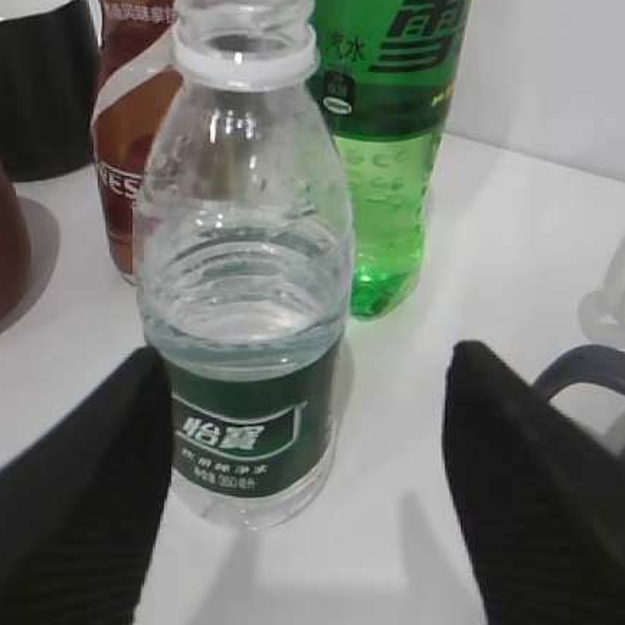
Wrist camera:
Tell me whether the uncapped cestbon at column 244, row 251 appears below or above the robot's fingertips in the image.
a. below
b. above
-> b
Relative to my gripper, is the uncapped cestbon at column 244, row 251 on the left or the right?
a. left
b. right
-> a
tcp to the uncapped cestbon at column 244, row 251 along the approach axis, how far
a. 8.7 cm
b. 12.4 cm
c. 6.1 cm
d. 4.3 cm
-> d
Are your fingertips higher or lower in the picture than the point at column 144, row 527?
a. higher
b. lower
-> a
